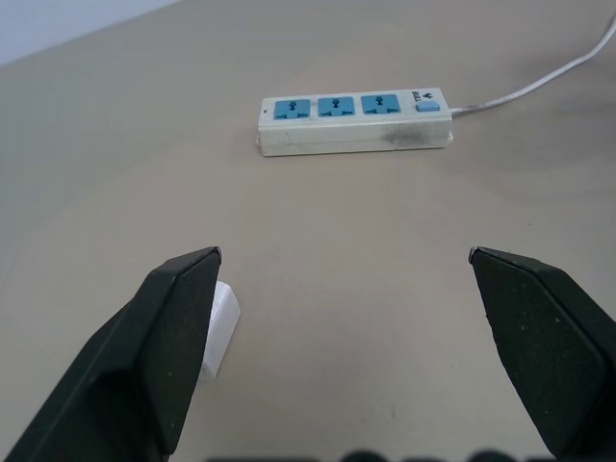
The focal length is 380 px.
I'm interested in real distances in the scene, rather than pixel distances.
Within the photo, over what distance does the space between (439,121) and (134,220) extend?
270mm

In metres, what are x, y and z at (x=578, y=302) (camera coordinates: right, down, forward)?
(0.049, 0.013, 0.068)

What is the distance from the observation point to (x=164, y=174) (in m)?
0.35

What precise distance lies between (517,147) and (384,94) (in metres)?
0.13

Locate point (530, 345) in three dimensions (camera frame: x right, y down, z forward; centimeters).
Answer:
(4.5, 2.3, 7.6)

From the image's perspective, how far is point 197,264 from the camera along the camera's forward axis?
86 mm

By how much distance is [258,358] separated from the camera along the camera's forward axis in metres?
0.23

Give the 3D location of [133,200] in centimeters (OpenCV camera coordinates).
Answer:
(-15.1, -2.7, 32.6)

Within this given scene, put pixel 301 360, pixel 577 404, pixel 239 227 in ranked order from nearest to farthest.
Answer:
1. pixel 577 404
2. pixel 301 360
3. pixel 239 227

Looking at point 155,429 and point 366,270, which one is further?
point 366,270

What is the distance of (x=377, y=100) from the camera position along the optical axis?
1.140 feet

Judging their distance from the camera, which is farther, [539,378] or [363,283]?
[363,283]

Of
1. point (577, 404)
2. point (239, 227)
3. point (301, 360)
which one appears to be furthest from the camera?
point (239, 227)

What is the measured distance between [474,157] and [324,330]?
0.21 meters

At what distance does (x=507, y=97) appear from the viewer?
38.9 cm

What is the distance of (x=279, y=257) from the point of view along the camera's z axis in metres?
0.28

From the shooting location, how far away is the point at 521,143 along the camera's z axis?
1.129 ft

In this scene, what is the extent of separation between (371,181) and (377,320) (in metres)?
0.13

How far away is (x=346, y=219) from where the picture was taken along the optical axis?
0.30m

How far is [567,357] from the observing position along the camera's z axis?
0.07 metres

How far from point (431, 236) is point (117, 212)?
0.835 ft

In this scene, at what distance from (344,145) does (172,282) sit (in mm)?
295

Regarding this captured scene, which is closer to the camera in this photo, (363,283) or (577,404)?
(577,404)
